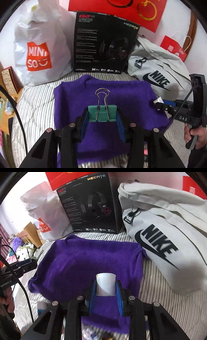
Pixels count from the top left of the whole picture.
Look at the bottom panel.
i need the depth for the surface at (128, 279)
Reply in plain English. 7.2 inches.
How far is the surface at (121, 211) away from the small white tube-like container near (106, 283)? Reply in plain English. I'd say 9.9 inches.
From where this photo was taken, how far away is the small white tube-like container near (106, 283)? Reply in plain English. Around 4.0 inches.
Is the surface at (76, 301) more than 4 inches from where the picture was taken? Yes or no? No.
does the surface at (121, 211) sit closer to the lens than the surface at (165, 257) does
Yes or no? No.
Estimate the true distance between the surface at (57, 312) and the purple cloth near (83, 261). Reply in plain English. ~8.0 inches
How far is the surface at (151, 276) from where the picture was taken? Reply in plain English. Its depth is about 7.1 inches.
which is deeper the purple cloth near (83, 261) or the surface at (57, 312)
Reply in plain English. It's the purple cloth near (83, 261).
